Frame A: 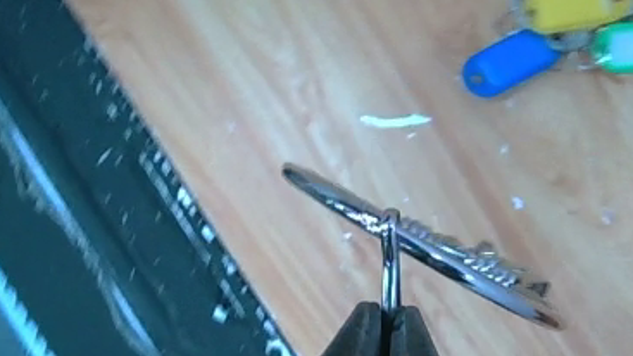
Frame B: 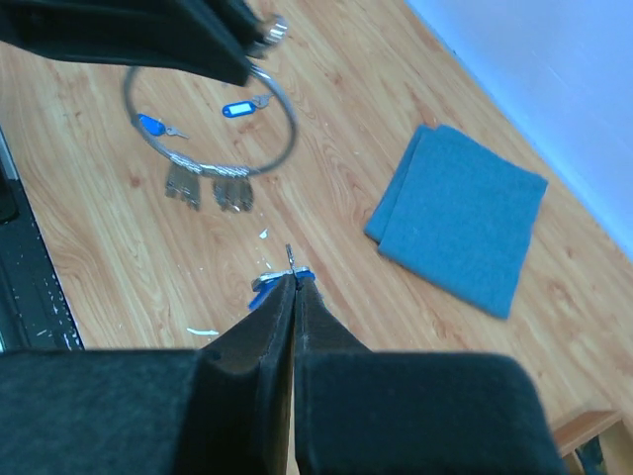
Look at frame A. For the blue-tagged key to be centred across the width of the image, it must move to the left.
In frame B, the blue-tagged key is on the left.
